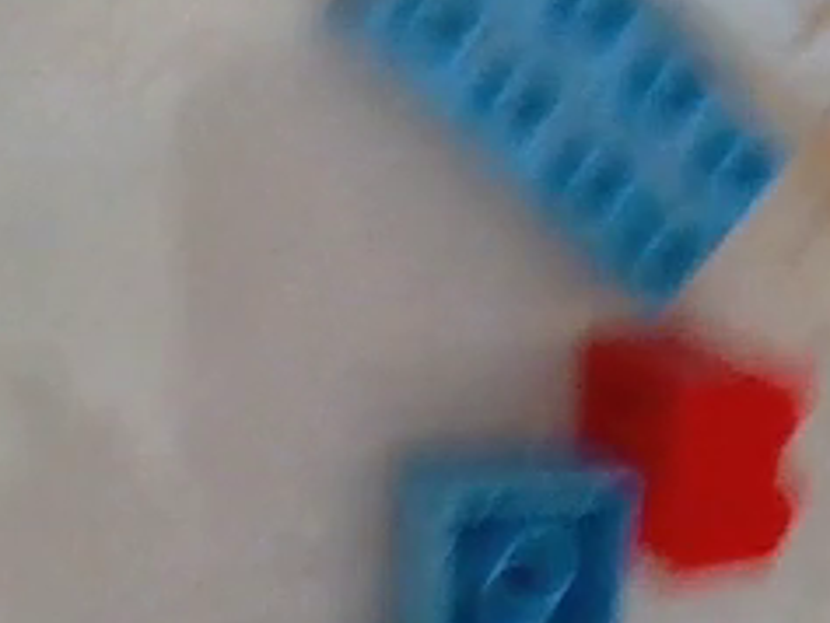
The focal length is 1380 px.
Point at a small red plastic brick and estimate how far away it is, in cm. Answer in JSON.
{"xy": [695, 421], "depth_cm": 19.8}
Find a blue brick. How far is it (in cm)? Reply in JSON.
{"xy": [492, 5], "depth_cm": 18.3}
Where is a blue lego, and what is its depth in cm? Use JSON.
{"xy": [509, 537], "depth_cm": 20.6}
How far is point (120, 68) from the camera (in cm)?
19.2
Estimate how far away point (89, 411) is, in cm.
20.5
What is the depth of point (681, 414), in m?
0.20
